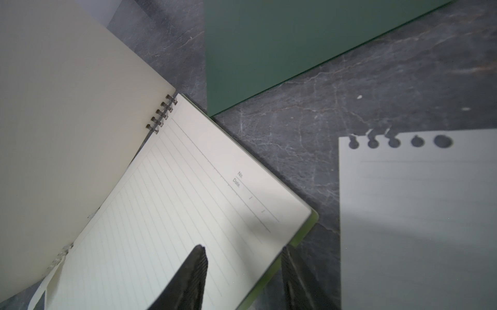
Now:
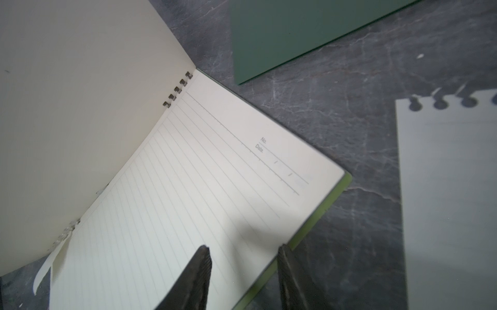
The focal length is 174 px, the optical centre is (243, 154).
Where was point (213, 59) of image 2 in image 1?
[191, 89]
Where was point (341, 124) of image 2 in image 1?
[295, 158]
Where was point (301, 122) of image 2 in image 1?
[263, 155]
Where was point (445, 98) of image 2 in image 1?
[376, 137]
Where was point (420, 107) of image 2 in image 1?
[357, 145]
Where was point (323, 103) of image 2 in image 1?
[281, 138]
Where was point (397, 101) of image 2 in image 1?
[339, 138]
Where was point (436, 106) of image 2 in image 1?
[369, 144]
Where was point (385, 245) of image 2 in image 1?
[326, 273]
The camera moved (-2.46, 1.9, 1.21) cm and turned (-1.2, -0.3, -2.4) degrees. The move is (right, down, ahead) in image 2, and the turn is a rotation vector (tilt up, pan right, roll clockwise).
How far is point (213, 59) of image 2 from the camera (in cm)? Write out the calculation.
Match in image 1: (191, 89)
Lens distortion: small, but non-square pixels can throw off triangulation
Depth ~ 18.8 cm
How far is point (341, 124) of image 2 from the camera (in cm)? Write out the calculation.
Match in image 1: (295, 158)
Lens distortion: small
Corrected for the turn = (295, 158) rotated by (1.2, 0.3, 2.4) degrees = (296, 157)
Shift in x = 296 - 341 = -45 px
Pixels from centre = 296 - 243 = 53 px
Depth = (focal length * move right - pixels from centre * move ahead) / shift = (174 * (-2.46) - 53 * 1.21) / (-45) = (-428.04 - 64.13) / (-45) = -492.17 / (-45) = 10.9 cm
